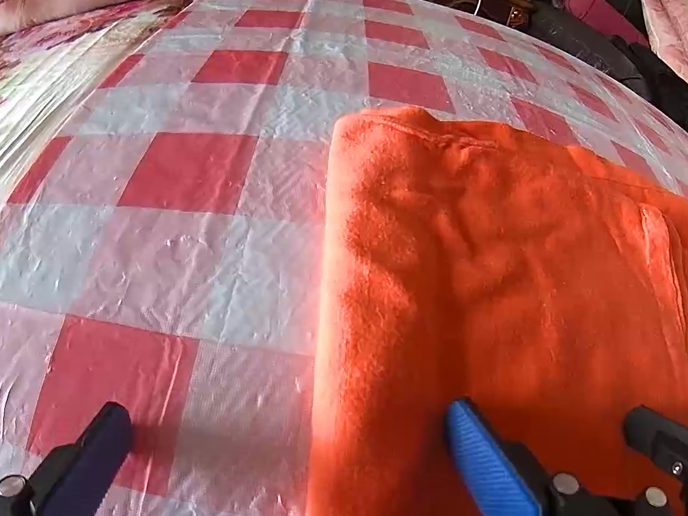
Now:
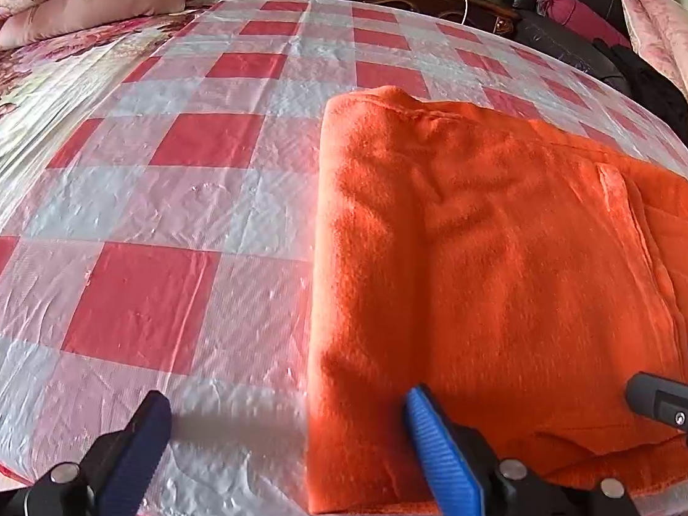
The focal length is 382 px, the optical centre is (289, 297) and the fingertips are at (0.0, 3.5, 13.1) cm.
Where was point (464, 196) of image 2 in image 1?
[498, 250]
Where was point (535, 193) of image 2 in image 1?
[576, 244]
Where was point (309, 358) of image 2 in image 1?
[306, 483]
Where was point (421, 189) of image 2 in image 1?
[448, 241]
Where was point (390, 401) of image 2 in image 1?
out of view
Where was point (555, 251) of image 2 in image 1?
[593, 321]
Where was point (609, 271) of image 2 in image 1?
[645, 340]
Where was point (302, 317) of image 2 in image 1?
[296, 432]
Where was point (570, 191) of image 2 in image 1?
[610, 239]
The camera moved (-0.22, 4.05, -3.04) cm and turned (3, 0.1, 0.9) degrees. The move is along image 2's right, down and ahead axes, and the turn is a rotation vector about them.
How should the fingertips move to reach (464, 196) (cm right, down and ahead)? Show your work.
In image 1: (498, 250)
Lens distortion: too large to triangulate
Depth by eye ≈ 16.6 cm
Right of the camera ≈ 8.5 cm
Down from the camera ≈ -4.9 cm
Offset = (right, down, depth) − fingertips = (8.5, -4.9, 16.6) − (0.0, 3.5, 13.1) = (8.5, -8.4, 3.5) cm
Would the fingertips close on that exact spot? no
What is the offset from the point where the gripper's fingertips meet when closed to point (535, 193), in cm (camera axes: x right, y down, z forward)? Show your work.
In image 1: (576, 244)
Lens distortion: too large to triangulate
Depth by eye ≈ 17.4 cm
Right of the camera ≈ 13.7 cm
Down from the camera ≈ -5.8 cm
Offset = (right, down, depth) − fingertips = (13.7, -5.8, 17.4) − (0.0, 3.5, 13.1) = (13.7, -9.3, 4.3) cm
Would the fingertips close on that exact spot? no
